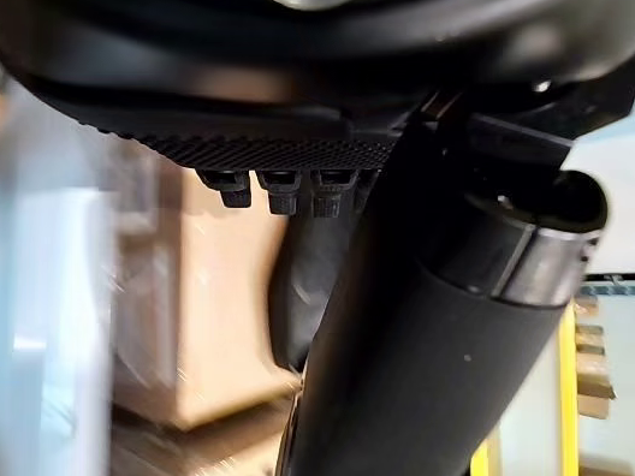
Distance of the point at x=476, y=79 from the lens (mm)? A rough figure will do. 49 mm
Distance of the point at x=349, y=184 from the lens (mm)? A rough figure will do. 137 mm
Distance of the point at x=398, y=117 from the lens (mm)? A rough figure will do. 55 mm
